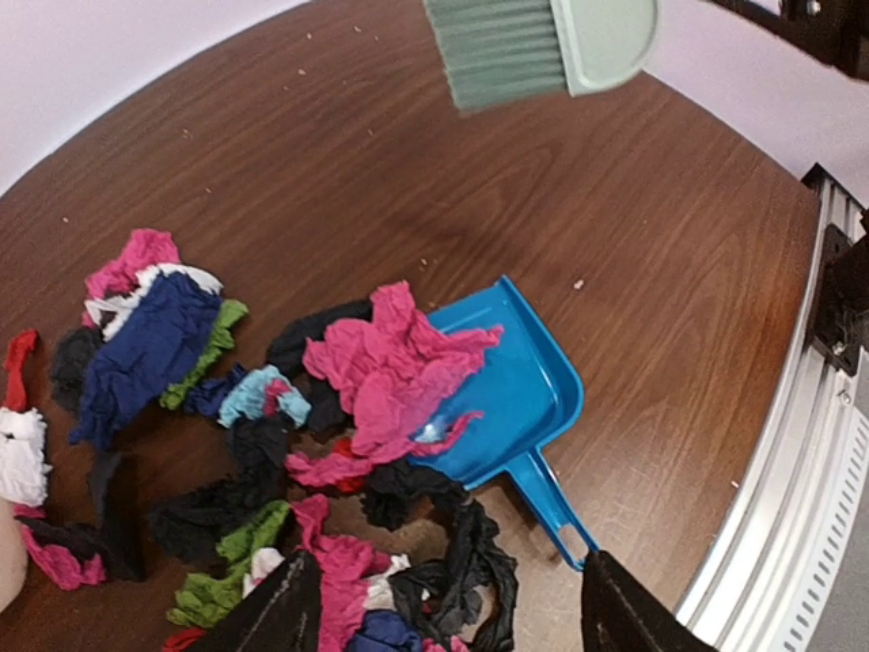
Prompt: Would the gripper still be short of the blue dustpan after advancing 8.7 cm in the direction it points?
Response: Yes

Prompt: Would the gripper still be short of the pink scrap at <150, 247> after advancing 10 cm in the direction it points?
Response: Yes

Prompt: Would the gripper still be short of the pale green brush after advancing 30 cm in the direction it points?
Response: No

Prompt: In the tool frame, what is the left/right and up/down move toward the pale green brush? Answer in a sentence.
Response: To face the pale green brush head-on, the hand should translate 2.8 cm to the right and 13.6 cm up.

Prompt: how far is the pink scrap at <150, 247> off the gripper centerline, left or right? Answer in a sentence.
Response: The side-to-side move that centers the gripper on the pink scrap at <150, 247> is 21.4 cm to the left.

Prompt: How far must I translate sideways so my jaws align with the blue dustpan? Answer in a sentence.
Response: The horizontal offset in the image from the tool tip to the blue dustpan is 4.7 cm to the right.

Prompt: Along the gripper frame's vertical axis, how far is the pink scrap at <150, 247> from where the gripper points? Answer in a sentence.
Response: From the hand camera's perspective, the pink scrap at <150, 247> is offset from the gripper centerline by 3.3 cm up.

